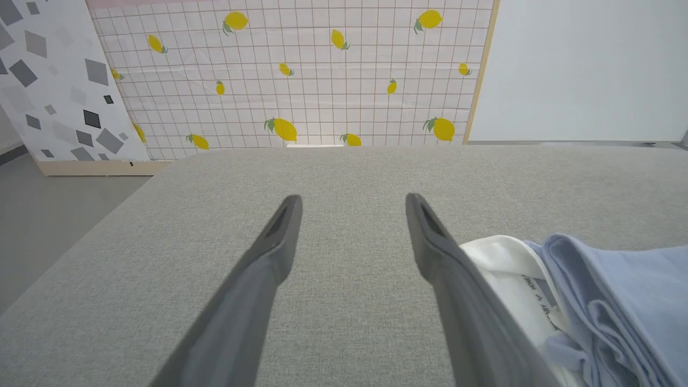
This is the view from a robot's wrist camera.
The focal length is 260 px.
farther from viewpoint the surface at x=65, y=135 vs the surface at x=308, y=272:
The surface at x=65, y=135
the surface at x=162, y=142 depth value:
1.02 meters
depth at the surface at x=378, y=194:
0.33 meters
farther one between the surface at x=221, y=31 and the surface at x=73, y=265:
The surface at x=221, y=31
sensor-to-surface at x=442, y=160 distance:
0.42 meters
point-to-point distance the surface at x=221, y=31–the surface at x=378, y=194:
0.81 meters
